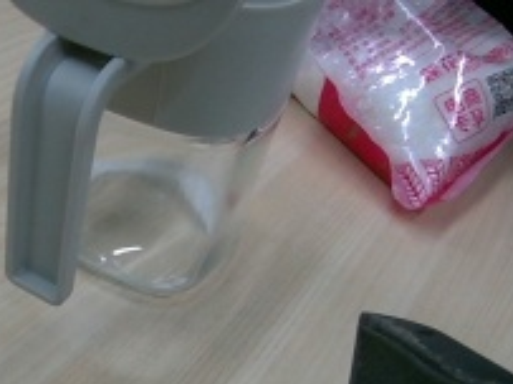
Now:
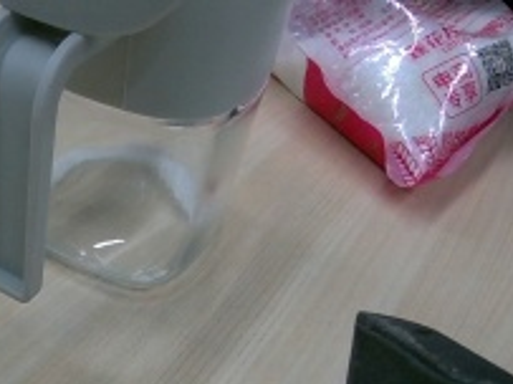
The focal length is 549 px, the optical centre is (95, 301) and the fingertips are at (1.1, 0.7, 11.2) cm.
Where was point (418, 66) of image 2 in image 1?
[431, 90]
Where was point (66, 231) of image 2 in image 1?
[90, 238]
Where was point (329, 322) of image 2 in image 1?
[341, 330]
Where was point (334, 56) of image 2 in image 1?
[351, 76]
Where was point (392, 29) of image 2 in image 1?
[411, 49]
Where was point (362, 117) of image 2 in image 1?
[373, 138]
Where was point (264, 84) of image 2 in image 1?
[284, 104]
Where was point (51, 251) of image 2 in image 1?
[79, 257]
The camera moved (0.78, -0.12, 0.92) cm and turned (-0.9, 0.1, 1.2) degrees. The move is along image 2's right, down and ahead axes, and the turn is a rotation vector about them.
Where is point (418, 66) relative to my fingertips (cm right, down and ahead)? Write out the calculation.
Same point in image 1: (431, 90)
Lens distortion: small
Without the rotation = (431, 90) rotated by (0.9, -0.1, -1.2) degrees = (427, 73)
Parallax in x = 427 - 418 = 9 px, too small to triangulate
Depth ≈ 24.1 cm
Right of the camera = (x - centre x) × depth / focal length = (418 - 95) × 24.1 / 549 = 14.2 cm
Down from the camera = (y - centre y) × depth / focal length = (66 - 301) × 24.1 / 549 = -10.3 cm
From the fingertips = (right, down, depth) - fingertips = (14.2, -10.3, 24.1) - (1.1, 0.7, 11.2) = (13.1, -11.0, 12.9) cm
Would the fingertips close on that exact spot? no
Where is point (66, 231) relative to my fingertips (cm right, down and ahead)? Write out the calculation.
Same point in image 1: (90, 238)
Lens distortion: small
Without the rotation = (90, 238) rotated by (0.9, -0.1, -1.2) degrees = (88, 229)
Parallax in x = 88 - 66 = 22 px
Pixels from centre = 88 - 95 = -7 px
Depth = (focal length × move right - pixels from centre × move ahead) / parallax = (549 × 0.78 - (-7) × 0.92) / 22 = (428.22 - (-6.44)) / 22 = 434.66 / 22 = 19.8 cm
Right of the camera = (x - centre x) × depth / focal length = (66 - 95) × 19.8 / 549 = -1.0 cm
Down from the camera = (y - centre y) × depth / focal length = (231 - 301) × 19.8 / 549 = -2.5 cm
From the fingertips = (right, down, depth) - fingertips = (-1.0, -2.5, 19.8) - (1.1, 0.7, 11.2) = (-2.1, -3.2, 8.6) cm
Would the fingertips close on that exact spot? no
